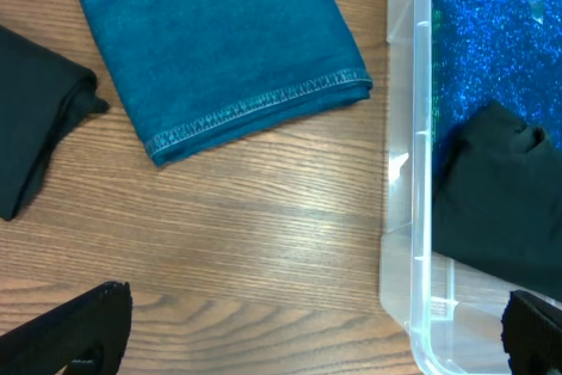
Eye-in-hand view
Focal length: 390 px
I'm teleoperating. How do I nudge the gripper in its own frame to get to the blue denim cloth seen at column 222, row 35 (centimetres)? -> Left: 8.0 cm, up: 2.7 cm and forward: 27.9 cm
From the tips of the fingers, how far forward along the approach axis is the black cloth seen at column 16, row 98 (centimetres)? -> About 23.4 cm
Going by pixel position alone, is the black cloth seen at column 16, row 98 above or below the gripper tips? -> Above
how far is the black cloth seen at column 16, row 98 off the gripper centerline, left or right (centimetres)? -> Left: 24.4 cm
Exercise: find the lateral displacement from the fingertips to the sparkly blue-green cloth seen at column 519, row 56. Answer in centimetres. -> Right: 20.9 cm
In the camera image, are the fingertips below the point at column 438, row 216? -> Yes
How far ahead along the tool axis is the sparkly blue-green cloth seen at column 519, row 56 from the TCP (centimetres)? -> About 33.4 cm
